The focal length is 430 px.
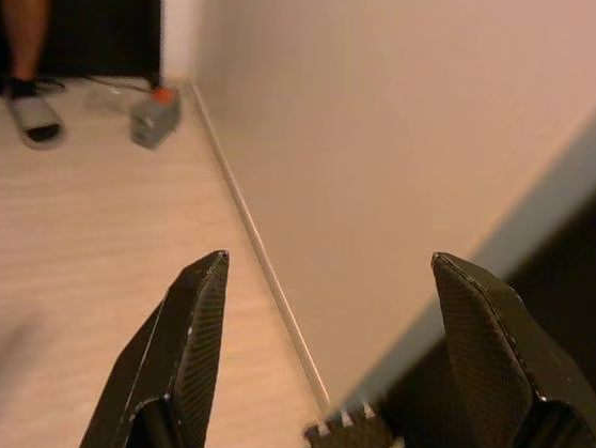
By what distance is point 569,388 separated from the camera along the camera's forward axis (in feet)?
0.223

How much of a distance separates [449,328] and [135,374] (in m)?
0.071

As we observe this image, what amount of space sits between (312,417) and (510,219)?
2.307ft

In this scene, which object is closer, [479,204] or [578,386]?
[578,386]

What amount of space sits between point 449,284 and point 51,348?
1.003m

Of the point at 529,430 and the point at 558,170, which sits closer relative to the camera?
the point at 529,430

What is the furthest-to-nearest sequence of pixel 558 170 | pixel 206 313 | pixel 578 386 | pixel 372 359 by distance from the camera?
pixel 372 359 → pixel 558 170 → pixel 206 313 → pixel 578 386

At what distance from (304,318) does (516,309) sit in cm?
81.3

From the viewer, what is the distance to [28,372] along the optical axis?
2.865 ft

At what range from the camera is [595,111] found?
13.44 inches

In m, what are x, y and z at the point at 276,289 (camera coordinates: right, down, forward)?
(-0.049, 0.146, 0.989)

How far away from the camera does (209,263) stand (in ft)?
0.329

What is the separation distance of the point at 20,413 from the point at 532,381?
1.013 m

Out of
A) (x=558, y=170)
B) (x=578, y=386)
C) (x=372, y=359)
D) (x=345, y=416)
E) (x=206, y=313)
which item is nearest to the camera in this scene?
(x=578, y=386)

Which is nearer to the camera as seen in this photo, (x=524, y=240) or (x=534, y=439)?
(x=534, y=439)

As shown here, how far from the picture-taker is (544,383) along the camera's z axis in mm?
68

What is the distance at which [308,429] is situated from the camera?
90.6 centimetres

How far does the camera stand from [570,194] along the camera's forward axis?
17.12 inches

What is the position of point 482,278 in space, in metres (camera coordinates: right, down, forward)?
(0.039, 0.012, 0.093)

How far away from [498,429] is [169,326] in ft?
0.199

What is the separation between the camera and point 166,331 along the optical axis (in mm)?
79

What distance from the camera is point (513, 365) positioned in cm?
7.3

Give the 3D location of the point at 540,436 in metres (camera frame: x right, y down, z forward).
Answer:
(0.038, 0.033, 0.069)
